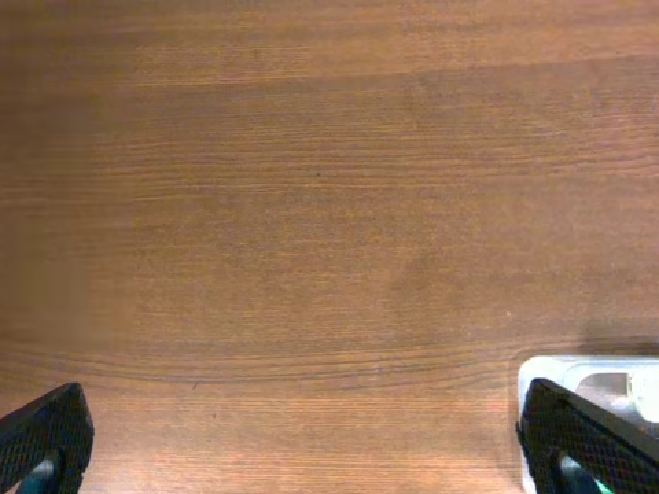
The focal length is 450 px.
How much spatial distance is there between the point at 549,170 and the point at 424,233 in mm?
118

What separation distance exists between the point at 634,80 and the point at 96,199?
48.6 centimetres

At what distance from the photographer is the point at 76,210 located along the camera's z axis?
1.321 feet

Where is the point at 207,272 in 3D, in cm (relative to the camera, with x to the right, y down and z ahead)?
(-10.7, 2.2, 38.8)

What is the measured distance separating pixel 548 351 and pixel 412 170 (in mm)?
185

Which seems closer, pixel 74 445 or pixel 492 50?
pixel 74 445

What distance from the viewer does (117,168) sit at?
15.95 inches

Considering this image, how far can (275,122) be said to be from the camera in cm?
40.1

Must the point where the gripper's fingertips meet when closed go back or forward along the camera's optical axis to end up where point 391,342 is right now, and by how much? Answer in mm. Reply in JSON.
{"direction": "forward", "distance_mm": 278}

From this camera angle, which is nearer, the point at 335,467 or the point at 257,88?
the point at 335,467

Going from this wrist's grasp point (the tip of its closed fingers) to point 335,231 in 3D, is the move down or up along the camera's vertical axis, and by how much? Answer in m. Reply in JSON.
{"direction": "up", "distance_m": 0.048}

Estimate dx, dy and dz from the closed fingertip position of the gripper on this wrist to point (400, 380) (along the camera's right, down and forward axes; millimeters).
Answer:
(63, 76, 274)

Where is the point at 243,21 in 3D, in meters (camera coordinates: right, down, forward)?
(-0.081, -0.212, 0.414)

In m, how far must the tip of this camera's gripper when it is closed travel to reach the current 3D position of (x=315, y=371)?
0.287

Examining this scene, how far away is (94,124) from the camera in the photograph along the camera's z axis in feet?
1.350

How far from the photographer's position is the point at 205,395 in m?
0.376

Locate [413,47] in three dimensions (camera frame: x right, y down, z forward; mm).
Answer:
(75, -179, 402)

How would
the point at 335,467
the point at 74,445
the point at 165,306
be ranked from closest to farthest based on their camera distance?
the point at 74,445, the point at 335,467, the point at 165,306

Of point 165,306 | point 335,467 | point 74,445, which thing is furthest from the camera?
point 165,306

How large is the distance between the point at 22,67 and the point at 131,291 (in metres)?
0.252

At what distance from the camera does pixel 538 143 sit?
385 mm

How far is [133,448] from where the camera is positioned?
14.73 inches

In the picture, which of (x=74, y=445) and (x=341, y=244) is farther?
(x=341, y=244)

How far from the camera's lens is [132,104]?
41.2 centimetres

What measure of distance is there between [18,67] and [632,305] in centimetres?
59.7

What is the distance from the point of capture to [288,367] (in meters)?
0.375

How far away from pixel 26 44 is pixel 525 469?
59.5 centimetres
